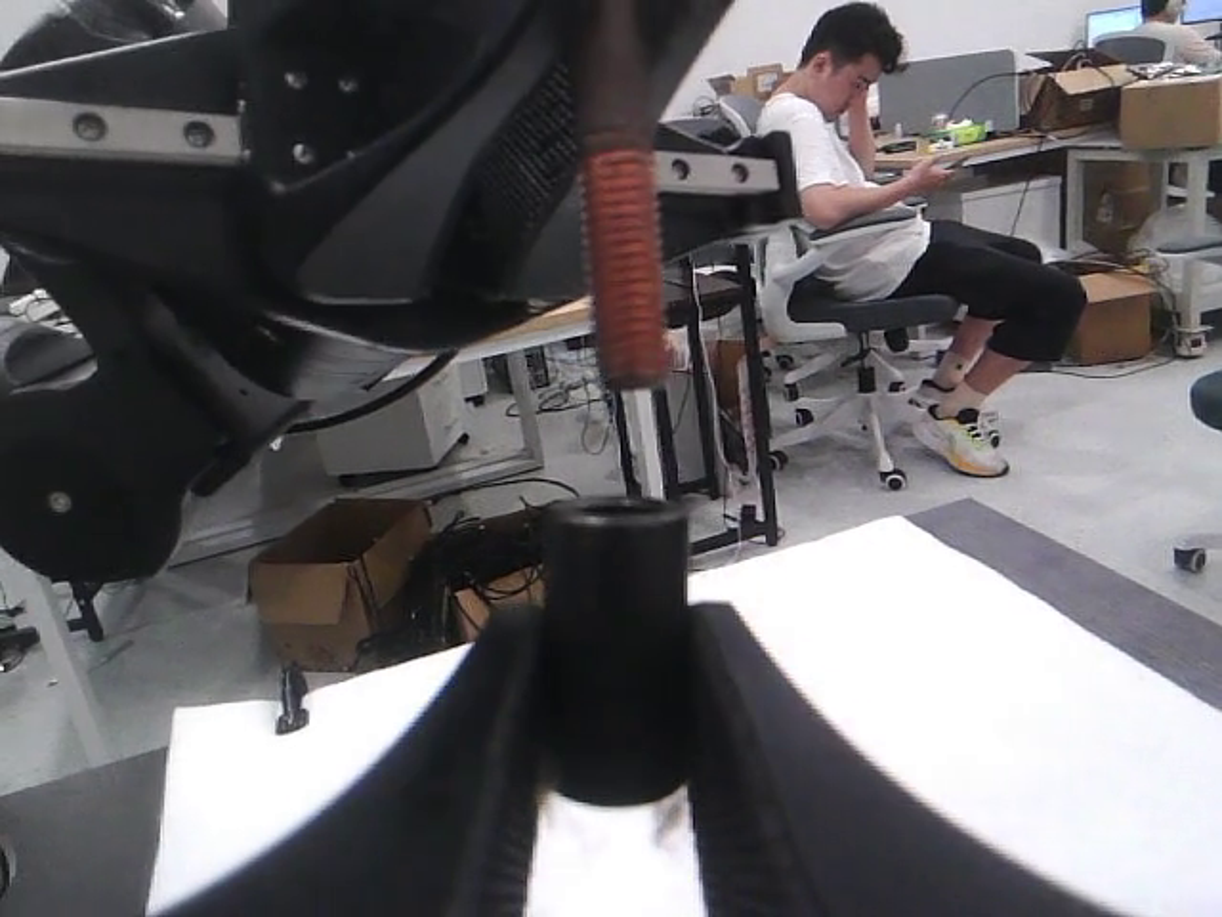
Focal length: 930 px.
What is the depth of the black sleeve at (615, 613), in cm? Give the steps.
True span ≈ 3.5 cm
Edge pixels: (615, 497), (615, 807)
Apparent span = 807 − 497 = 310 px
Depth = focal length × true span / apparent span = 930 × 3.5 / 310 = 10.5 cm
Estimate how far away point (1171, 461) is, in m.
2.54
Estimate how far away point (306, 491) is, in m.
3.28
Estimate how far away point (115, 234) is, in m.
0.15
